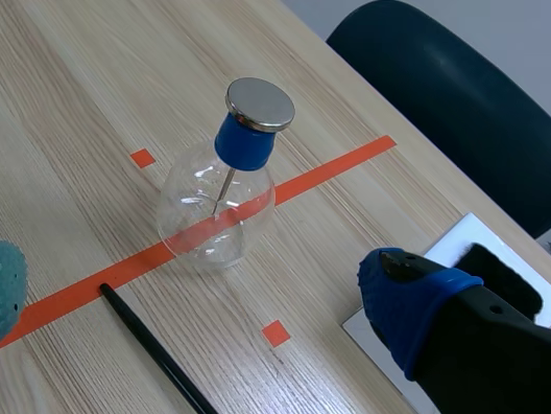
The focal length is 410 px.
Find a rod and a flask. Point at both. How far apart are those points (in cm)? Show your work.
Rod: at (136, 326), depth ≈ 31.6 cm
Flask: at (217, 193), depth ≈ 30.0 cm
Gap in the image plane ≈ 11.9 cm
Depth gap = 31.6 - 30.0 = 1.6 cm
Total distance = √(gap in the image plane² + depth gap²) = √(11.9² + 1.6²) = 12.0 cm
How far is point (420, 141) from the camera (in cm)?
56.5
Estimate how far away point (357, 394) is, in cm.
34.8
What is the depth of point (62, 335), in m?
0.30
